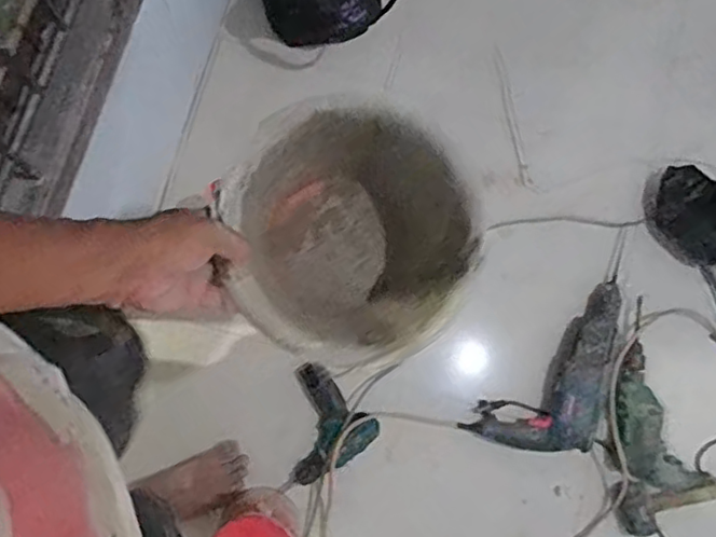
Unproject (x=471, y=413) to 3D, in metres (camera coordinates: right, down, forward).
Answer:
(0.223, 0.284, 1.352)

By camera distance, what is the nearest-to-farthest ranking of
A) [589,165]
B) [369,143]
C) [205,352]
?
[369,143] < [205,352] < [589,165]

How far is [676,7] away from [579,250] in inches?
25.91

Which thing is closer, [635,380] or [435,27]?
[635,380]

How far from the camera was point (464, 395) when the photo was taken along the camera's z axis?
1359 millimetres

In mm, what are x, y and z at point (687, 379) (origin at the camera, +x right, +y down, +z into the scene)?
(677, 225, 1422)

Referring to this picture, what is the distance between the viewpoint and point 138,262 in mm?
524

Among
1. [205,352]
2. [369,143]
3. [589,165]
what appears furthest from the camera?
[589,165]

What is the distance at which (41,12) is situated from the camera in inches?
33.04

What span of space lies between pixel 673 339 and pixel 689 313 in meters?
0.064

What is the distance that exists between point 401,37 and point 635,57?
0.566 meters

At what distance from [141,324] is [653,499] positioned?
1.036m

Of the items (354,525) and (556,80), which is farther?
(556,80)

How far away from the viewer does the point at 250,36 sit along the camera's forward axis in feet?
4.791

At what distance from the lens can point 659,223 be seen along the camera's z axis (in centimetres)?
142.7

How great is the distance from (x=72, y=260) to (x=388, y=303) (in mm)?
371

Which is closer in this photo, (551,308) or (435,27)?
(551,308)

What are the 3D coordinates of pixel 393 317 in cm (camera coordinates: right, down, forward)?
(3.8, 5.3, 74.5)

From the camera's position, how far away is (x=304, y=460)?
4.278ft

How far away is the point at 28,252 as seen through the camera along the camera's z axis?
0.462 meters

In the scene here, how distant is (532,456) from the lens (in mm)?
1338

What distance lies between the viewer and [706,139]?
1.531m

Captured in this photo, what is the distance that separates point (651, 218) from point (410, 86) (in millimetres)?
583
